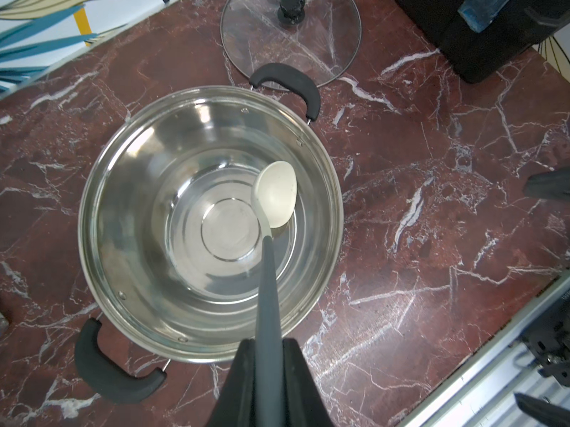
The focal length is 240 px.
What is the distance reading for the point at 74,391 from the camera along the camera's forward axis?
29.0 cm

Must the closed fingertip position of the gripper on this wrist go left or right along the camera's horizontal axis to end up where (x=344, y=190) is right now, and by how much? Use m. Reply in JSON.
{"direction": "right", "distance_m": 0.096}

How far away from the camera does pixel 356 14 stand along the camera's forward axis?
0.44 meters

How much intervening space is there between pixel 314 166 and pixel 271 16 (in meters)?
0.33

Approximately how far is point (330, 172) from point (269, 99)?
9.9cm

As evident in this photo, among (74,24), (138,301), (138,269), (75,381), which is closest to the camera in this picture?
(138,301)

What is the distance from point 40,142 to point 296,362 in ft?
1.64

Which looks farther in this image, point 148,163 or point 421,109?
point 421,109

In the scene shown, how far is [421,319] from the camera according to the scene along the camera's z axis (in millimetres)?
344

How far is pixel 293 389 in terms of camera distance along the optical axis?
0.07 meters

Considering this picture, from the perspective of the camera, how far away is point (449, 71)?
430 mm

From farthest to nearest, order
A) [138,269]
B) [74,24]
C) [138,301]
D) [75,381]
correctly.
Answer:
1. [74,24]
2. [75,381]
3. [138,269]
4. [138,301]

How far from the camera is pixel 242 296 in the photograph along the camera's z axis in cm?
32.3

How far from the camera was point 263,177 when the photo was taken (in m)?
0.28

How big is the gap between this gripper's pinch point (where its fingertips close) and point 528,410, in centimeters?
11.6

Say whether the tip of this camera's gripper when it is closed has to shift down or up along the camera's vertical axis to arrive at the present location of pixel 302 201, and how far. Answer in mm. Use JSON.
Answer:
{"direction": "up", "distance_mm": 65}

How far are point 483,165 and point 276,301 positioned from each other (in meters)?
0.44

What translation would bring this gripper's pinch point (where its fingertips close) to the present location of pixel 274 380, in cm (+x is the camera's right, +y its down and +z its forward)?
(0.4, -0.4, -2.4)

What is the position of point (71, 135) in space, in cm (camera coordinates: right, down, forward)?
(-34.2, -11.6, 35.6)

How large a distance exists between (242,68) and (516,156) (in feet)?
1.51

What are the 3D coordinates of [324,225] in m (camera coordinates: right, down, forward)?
(0.042, 0.012, 0.266)

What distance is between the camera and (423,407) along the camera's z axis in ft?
1.06

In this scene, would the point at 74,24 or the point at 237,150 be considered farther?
the point at 74,24

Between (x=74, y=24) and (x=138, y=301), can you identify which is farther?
(x=74, y=24)

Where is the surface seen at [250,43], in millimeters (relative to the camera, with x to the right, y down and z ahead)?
(-62, -278, 413)

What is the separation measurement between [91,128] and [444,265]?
1.885ft

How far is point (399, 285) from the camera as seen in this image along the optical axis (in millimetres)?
351
